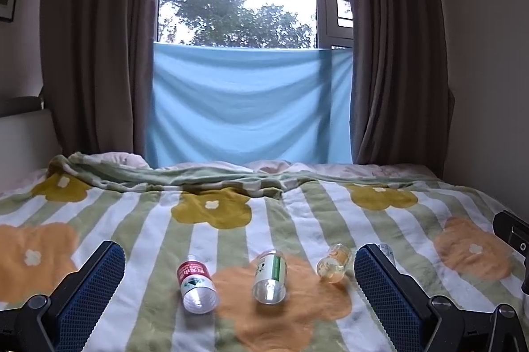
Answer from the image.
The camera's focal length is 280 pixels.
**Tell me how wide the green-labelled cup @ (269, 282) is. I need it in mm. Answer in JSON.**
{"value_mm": 62}

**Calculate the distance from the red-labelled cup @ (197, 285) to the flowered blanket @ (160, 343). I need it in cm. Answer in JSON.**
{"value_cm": 13.3}

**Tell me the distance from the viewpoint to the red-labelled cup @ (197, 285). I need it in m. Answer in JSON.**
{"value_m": 0.470}

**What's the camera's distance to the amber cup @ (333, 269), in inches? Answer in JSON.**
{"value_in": 21.6}

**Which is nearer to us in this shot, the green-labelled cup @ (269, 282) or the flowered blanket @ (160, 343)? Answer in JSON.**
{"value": "flowered blanket"}

